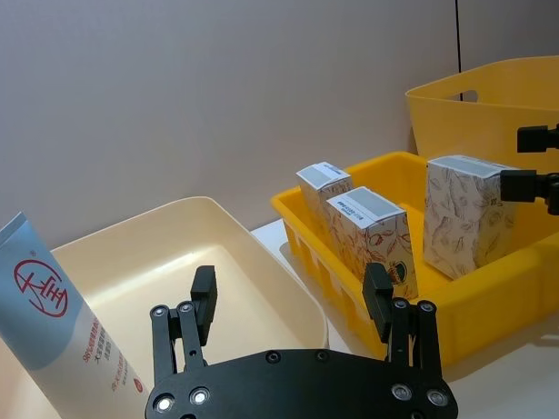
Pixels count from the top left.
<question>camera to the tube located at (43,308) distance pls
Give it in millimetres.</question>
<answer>Its depth is about 190 mm.</answer>
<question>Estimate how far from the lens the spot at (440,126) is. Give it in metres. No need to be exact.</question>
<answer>0.46 m.</answer>
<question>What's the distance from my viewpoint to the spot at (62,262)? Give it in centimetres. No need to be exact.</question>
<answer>42 cm, roughly.</answer>
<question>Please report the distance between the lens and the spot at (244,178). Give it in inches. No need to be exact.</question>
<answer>I'd say 19 in.</answer>
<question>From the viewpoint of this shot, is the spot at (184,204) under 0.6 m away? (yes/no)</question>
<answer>yes</answer>
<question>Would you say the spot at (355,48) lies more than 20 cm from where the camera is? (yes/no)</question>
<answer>yes</answer>
